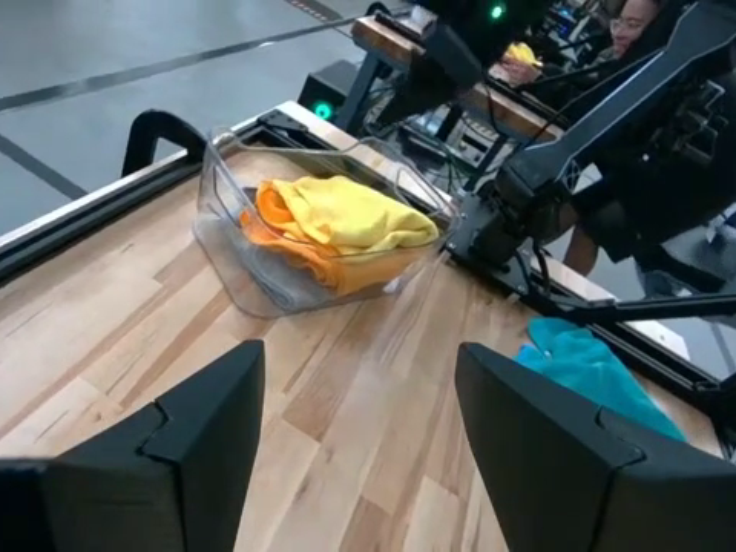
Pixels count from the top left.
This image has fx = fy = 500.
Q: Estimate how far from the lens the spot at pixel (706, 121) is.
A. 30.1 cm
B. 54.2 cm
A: B
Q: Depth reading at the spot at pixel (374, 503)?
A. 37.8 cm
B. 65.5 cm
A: A
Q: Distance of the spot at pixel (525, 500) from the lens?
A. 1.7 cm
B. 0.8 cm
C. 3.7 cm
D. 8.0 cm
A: D
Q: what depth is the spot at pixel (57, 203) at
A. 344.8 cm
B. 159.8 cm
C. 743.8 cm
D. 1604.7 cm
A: B
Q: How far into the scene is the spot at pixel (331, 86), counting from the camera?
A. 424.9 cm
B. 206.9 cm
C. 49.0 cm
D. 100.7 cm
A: B
